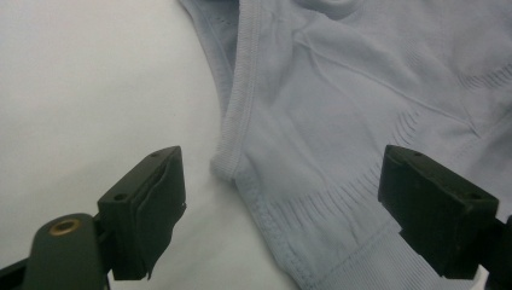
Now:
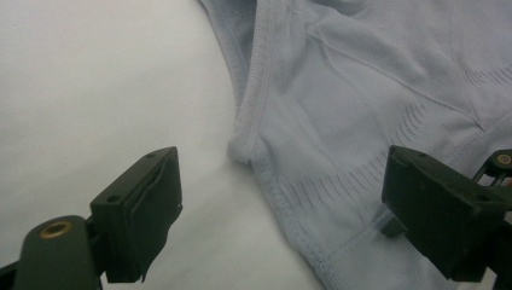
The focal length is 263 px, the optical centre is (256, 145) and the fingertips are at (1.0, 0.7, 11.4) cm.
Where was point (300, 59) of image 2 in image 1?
[287, 68]
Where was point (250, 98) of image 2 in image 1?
[233, 113]
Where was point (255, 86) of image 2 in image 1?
[239, 100]
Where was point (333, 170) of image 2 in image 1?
[324, 186]
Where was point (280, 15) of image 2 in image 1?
[265, 23]
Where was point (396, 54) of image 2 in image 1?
[388, 60]
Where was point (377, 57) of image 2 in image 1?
[368, 63]
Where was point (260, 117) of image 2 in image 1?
[244, 133]
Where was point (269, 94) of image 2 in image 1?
[255, 108]
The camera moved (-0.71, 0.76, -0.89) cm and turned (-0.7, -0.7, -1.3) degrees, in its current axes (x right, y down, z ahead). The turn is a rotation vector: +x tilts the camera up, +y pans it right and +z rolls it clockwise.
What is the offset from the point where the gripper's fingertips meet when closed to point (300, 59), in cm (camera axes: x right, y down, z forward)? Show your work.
Same point in image 1: (287, 68)
Lens distortion: small
With the camera's turn undone = (287, 68) rotated by (0.7, 0.7, 1.3) degrees = (292, 65)
Disparity in x = 292 - 300 = -8 px, too small to triangulate
Estimated depth ≈ 20.4 cm
Right of the camera = (x - centre x) * depth / focal length = (300 - 256) * 20.4 / 263 = 3.4 cm
Down from the camera = (y - centre y) * depth / focal length = (59 - 145) * 20.4 / 263 = -6.7 cm
Offset = (right, down, depth) - fingertips = (3.4, -6.7, 20.4) - (1.0, 0.7, 11.4) = (2.4, -7.4, 9.0) cm
Between the fingers? no
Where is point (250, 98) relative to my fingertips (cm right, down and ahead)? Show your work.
Same point in image 1: (233, 113)
Lens distortion: small
With the camera's turn undone = (233, 113) rotated by (0.7, 0.7, 1.3) degrees = (237, 109)
Disparity in x = 237 - 250 = -13 px
Pixels from centre = 237 - 256 = -19 px
Depth = (focal length * move right - pixels from centre * move ahead) / disparity = (263 * (-0.71) - (-19) * (-0.89)) / (-13) = (-186.73 - 16.91) / (-13) = -203.64 / (-13) = 15.7 cm
Right of the camera = (x - centre x) * depth / focal length = (250 - 256) * 15.7 / 263 = -0.4 cm
Down from the camera = (y - centre y) * depth / focal length = (98 - 145) * 15.7 / 263 = -2.8 cm
Offset = (right, down, depth) - fingertips = (-0.4, -2.8, 15.7) - (1.0, 0.7, 11.4) = (-1.4, -3.5, 4.3) cm
Between the fingers? no
